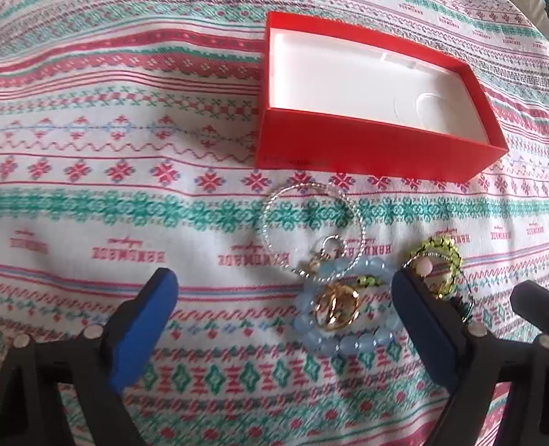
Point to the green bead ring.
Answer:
[441, 253]

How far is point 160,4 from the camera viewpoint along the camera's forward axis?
0.615ft

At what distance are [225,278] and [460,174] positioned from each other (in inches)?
7.51

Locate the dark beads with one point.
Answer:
(462, 306)

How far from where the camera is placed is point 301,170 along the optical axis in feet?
0.61

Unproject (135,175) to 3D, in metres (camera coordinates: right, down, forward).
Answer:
(-0.082, -0.026, 0.151)

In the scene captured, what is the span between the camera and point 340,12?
23.2 centimetres

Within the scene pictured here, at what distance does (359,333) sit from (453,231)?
10.7 centimetres

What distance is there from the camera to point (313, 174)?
18.6cm

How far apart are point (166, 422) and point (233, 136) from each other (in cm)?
18.0

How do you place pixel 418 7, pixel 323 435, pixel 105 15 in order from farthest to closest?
1. pixel 418 7
2. pixel 105 15
3. pixel 323 435

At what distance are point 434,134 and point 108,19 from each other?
0.918 feet

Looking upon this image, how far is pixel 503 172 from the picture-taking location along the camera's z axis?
213mm

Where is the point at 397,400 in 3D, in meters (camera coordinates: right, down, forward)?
(0.074, 0.112, 0.139)

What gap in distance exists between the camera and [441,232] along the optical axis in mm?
186

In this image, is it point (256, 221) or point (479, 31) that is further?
point (479, 31)

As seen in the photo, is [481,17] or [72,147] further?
[481,17]

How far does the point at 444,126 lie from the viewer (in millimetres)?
178

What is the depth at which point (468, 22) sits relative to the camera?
0.941ft
